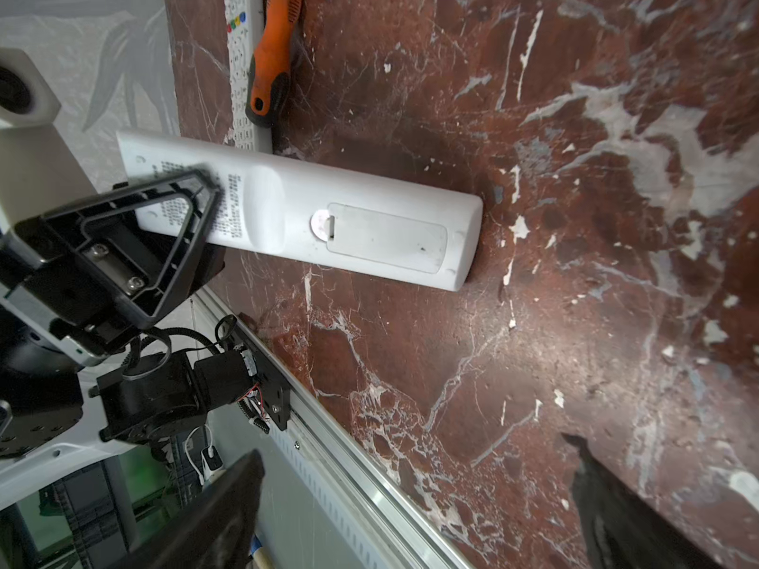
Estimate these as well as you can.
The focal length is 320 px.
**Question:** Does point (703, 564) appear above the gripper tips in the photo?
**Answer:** No.

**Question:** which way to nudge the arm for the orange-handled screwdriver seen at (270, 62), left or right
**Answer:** Left.

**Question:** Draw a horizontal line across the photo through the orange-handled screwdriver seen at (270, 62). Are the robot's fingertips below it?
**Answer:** Yes.

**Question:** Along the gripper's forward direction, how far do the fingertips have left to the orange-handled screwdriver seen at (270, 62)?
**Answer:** About 0.237 m.

